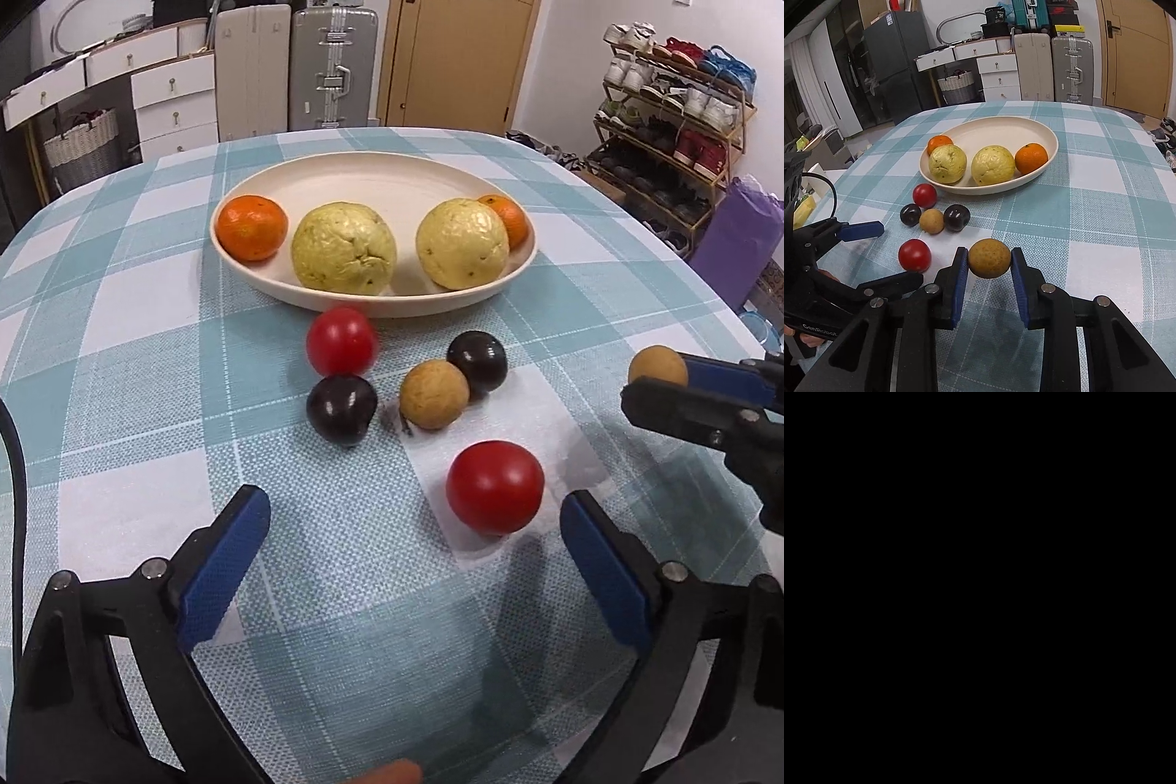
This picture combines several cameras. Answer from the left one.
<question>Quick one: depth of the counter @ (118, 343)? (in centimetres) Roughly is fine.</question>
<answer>18 centimetres</answer>
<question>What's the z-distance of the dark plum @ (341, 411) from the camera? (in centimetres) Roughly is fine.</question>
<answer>15 centimetres</answer>
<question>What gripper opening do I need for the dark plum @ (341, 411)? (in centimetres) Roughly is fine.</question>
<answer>3 centimetres</answer>
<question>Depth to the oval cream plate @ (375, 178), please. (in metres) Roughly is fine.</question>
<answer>0.32 metres</answer>
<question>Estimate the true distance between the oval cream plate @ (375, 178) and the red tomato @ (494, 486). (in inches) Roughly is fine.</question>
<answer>12 inches</answer>
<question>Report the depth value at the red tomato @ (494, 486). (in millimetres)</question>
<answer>125 millimetres</answer>
